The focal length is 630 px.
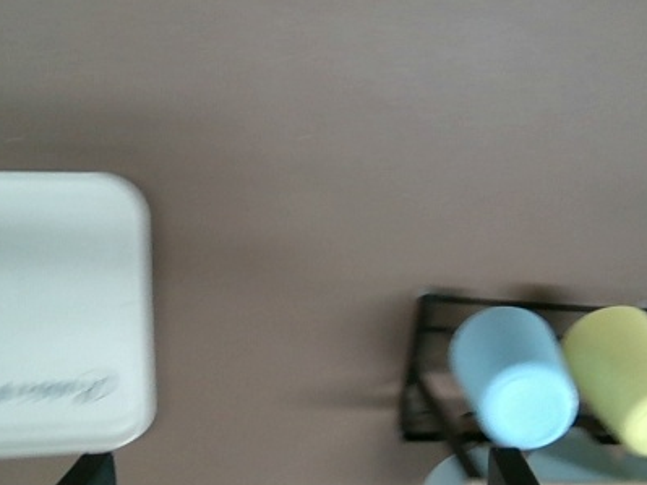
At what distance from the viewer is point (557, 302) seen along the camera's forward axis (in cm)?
54.5

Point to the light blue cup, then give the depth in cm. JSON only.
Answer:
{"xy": [514, 375], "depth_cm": 37.8}

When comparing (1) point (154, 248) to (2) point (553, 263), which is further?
(2) point (553, 263)

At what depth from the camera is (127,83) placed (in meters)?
0.446

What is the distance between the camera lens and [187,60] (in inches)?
17.62

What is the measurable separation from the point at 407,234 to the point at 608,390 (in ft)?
0.621

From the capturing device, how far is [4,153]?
1.464 feet

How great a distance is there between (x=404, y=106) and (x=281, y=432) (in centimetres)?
28.9

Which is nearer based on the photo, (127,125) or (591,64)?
(127,125)

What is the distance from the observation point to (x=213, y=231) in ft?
1.587

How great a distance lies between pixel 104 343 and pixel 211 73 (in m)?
0.221

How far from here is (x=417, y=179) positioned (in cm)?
49.7

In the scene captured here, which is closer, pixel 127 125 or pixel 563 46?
pixel 127 125

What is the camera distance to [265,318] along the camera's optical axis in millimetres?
509

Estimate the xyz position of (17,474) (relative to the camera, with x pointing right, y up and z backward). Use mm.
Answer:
(-245, -185, -513)

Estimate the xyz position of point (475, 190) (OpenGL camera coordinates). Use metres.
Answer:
(0.124, 0.042, -0.507)

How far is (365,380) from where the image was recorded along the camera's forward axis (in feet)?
1.764

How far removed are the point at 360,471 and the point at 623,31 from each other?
1.418 feet
